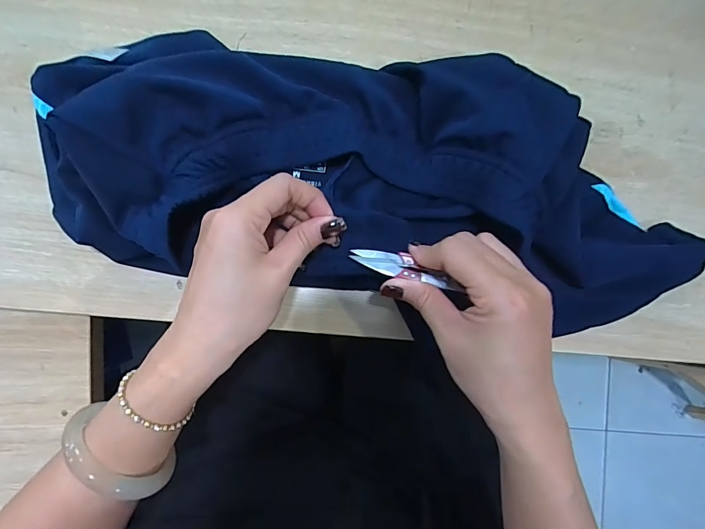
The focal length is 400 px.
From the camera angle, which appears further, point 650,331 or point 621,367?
point 621,367

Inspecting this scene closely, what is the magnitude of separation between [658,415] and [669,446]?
0.294 ft

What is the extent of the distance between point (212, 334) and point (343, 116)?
7.50 inches

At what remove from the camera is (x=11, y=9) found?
305mm

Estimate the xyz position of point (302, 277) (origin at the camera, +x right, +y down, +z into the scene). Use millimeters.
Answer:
(-39, 9, 295)

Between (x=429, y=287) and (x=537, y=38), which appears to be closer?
(x=429, y=287)

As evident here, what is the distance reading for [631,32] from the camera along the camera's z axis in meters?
0.371

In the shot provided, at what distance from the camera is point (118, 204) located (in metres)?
0.276

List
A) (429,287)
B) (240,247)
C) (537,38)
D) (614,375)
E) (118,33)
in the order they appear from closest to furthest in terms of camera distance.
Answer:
(240,247)
(429,287)
(118,33)
(537,38)
(614,375)

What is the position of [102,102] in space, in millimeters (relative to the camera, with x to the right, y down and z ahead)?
(-172, -111, 259)

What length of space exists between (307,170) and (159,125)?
11.3 cm

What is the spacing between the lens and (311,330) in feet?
1.093

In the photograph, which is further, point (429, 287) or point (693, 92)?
point (693, 92)

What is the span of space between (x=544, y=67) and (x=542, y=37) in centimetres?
2.5

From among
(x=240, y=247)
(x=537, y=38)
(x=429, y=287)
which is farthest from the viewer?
(x=537, y=38)

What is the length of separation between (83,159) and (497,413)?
1.037 feet

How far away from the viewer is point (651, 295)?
1.135 ft

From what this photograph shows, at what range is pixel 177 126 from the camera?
272 mm

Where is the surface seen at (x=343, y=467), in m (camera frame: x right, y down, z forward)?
(-0.009, 0.171, 0.335)

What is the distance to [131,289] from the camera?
308 millimetres

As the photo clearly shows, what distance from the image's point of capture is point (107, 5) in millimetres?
318

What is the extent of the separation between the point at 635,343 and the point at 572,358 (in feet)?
3.015

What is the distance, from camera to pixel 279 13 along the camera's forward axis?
0.336 metres
